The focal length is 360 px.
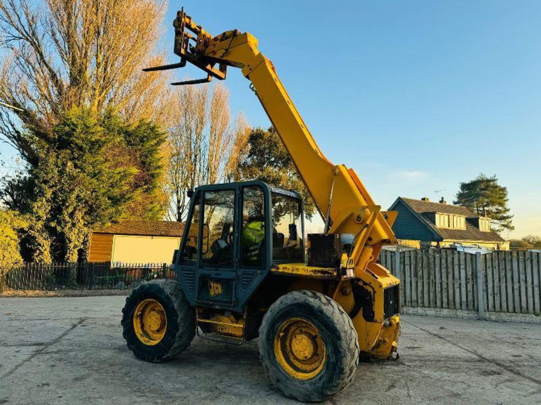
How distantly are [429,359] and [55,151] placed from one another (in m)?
15.8

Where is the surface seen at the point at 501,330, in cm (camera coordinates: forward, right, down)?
(812, 519, 288)

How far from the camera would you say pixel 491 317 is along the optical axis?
381 inches

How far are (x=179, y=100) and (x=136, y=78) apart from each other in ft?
27.7

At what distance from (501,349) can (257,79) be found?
20.5 ft

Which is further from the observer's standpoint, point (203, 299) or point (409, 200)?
point (409, 200)

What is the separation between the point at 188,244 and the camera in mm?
5375

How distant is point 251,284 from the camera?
4.60 metres

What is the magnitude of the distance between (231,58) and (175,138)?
23395 millimetres

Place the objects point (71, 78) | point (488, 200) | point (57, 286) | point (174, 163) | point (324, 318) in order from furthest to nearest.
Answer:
point (488, 200) → point (174, 163) → point (71, 78) → point (57, 286) → point (324, 318)

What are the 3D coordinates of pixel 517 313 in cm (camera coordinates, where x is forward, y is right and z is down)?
(947, 647, 292)

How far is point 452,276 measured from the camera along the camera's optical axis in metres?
10.1

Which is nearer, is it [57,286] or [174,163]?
[57,286]

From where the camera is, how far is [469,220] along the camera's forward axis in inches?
1478

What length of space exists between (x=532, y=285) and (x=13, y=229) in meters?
18.0

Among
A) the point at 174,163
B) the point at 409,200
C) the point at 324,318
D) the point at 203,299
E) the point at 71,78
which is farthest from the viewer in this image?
the point at 409,200

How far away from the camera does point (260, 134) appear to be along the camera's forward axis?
26.7 metres

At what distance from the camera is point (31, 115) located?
16.3m

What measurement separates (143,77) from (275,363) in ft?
65.2

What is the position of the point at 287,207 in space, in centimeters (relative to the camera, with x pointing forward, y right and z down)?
(550, 25, 8)

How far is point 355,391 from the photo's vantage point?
4207 millimetres

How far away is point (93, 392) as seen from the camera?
3.99m

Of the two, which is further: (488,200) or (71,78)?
(488,200)
